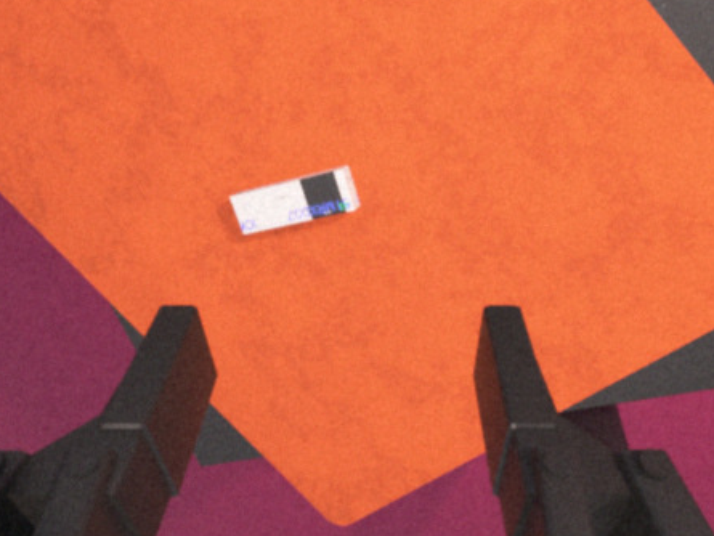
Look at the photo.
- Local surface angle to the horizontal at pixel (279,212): 0 degrees
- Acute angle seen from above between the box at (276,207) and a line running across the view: 18 degrees
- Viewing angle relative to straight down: 29 degrees
